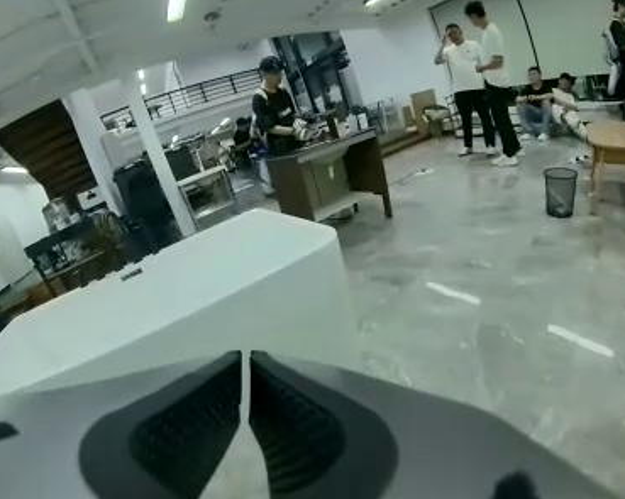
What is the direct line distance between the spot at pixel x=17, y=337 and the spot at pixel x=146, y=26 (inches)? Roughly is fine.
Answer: 144
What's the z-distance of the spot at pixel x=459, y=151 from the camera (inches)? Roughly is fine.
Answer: 141
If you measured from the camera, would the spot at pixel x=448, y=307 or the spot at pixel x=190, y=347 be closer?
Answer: spot at pixel x=190, y=347
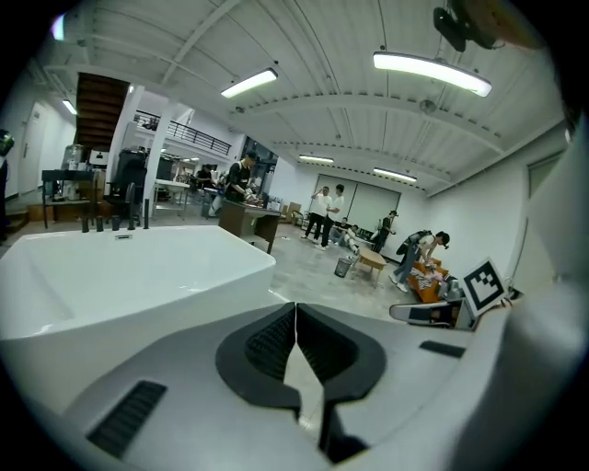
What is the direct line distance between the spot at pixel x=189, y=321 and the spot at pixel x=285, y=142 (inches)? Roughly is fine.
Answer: 205
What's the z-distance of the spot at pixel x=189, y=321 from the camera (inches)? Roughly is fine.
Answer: 15
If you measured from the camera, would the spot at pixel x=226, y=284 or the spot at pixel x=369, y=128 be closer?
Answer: spot at pixel x=226, y=284
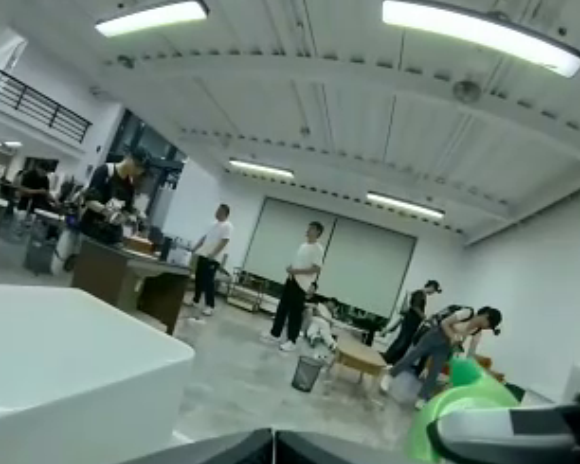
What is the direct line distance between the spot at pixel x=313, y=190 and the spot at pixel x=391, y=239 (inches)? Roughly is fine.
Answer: 66
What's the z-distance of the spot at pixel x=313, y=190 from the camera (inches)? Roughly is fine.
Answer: 213
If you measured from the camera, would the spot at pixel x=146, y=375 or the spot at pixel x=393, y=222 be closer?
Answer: spot at pixel x=146, y=375
